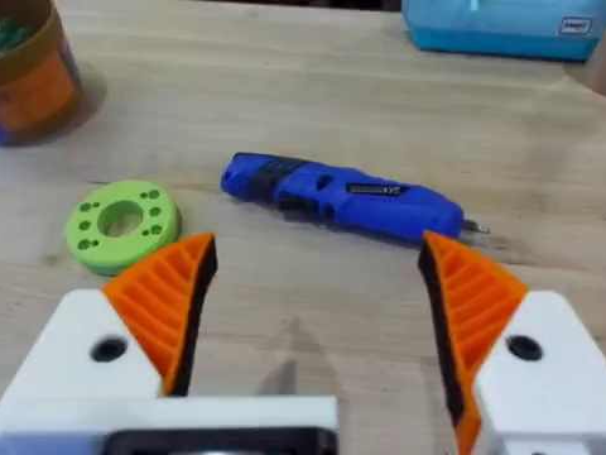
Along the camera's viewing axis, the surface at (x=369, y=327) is 26 centimeters out.
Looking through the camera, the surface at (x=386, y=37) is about 40 centimeters away.
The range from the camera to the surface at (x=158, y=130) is 35 centimeters.
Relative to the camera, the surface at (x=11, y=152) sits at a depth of 34 centimeters.
